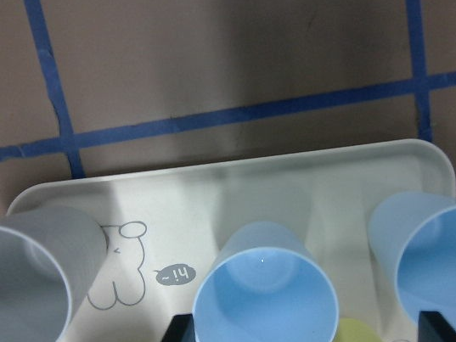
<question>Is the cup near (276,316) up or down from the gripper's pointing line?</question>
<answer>Down.</answer>
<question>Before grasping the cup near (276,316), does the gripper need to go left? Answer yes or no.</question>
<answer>Yes.</answer>
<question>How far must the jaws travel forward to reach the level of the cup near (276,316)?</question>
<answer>0.088 m.</answer>
